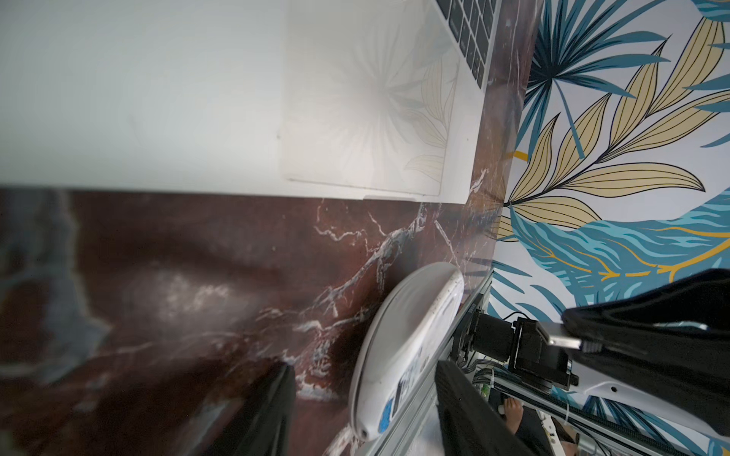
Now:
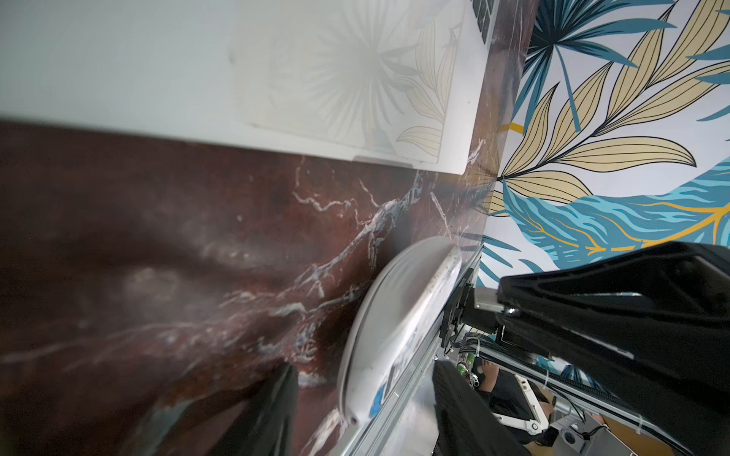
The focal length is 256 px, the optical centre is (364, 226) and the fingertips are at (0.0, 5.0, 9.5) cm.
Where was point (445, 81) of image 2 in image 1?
[449, 113]
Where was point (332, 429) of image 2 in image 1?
[343, 447]
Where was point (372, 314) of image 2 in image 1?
[380, 333]
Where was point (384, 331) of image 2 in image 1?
[391, 348]
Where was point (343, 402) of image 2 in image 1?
[354, 414]
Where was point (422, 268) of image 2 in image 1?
[426, 291]
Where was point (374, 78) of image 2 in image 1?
[382, 110]
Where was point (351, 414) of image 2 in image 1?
[362, 426]
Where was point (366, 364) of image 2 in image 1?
[375, 378]
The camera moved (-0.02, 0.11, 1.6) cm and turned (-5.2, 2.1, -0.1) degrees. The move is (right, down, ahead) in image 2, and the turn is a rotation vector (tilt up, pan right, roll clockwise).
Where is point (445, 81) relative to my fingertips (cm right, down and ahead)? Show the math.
In image 1: (449, 113)
Lens distortion: small
With the camera's turn undone = (449, 113) rotated by (5.2, -2.1, 0.1) degrees = (443, 86)
Shift in y = 86 − 81 = 5 px, too small to triangulate
Estimated depth ≈ 14.5 cm
Right of the camera ≈ 4.6 cm
Down from the camera ≈ -7.8 cm
Offset = (right, down, depth) − fingertips = (4.6, -7.8, 14.5) − (0.0, 5.0, 9.5) = (4.6, -12.8, 5.0) cm
If I closed now, would that point be between the fingertips? no
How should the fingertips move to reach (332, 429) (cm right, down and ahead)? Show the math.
In image 1: (343, 447)
Lens distortion: small
With the camera's turn undone = (343, 447) rotated by (5.2, -2.1, 0.1) degrees = (335, 410)
Shift in y = 410 − 429 = -19 px
Pixels from centre = 410 − 226 = 184 px
Depth = (focal length × move down − pixels from centre × move ahead) ÷ shift = (256 × 0.11 − 184 × 1.6) ÷ (-19) = (28.16 − 294.4) ÷ (-19) = -266.24 ÷ (-19) = 14.0 cm
Right of the camera ≈ -1.8 cm
Down from the camera ≈ 10.4 cm
Offset = (right, down, depth) − fingertips = (-1.8, 10.4, 14.0) − (0.0, 5.0, 9.5) = (-1.8, 5.4, 4.5) cm
If I closed now, would that point be between the fingertips? no
